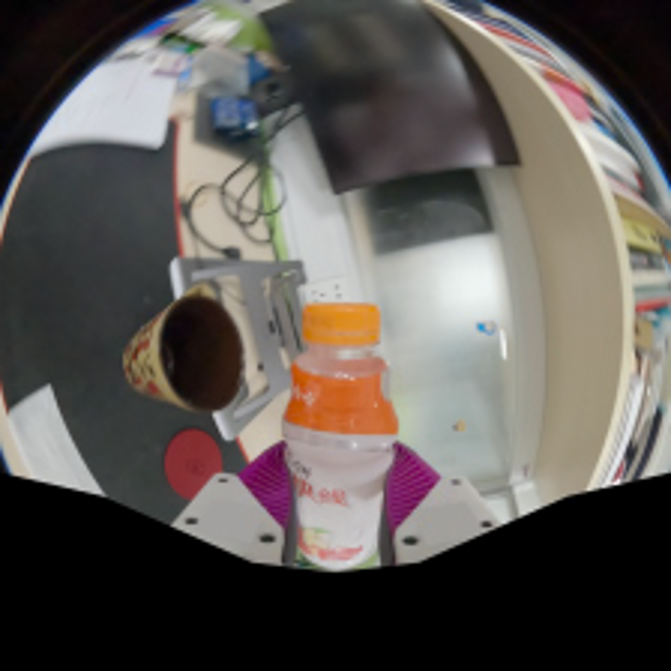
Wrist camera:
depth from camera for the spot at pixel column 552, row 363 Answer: About 0.333 meters
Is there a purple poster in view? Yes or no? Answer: No
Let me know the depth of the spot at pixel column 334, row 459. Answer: About 0.094 meters
